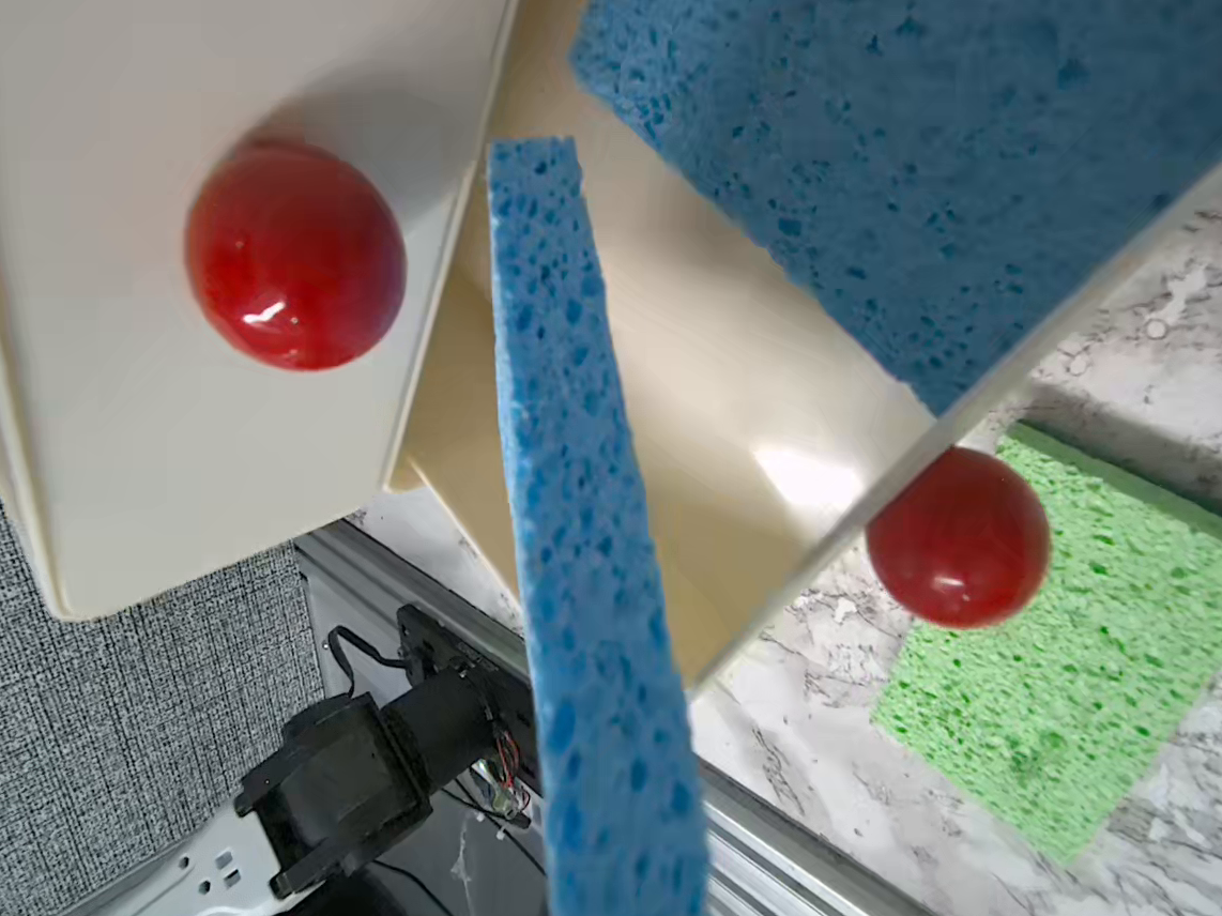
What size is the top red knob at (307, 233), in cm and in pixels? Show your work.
True span ≈ 2.9 cm
Edge pixels: (247, 356), (344, 161)
Apparent span = sqrt((344 - 247)^2 + (356 - 161)^2) = 218 px
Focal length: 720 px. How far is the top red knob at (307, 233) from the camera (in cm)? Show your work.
Depth = focal length * true span / apparent span = 720 * 2.9 / 218 = 9.6 cm
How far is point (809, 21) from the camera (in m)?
0.14
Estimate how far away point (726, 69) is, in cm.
15.3
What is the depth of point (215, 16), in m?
0.09
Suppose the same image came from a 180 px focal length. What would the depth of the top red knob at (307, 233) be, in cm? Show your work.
Depth = focal length * true span / apparent span = 180 * 2.9 / 218 = 2.4 cm
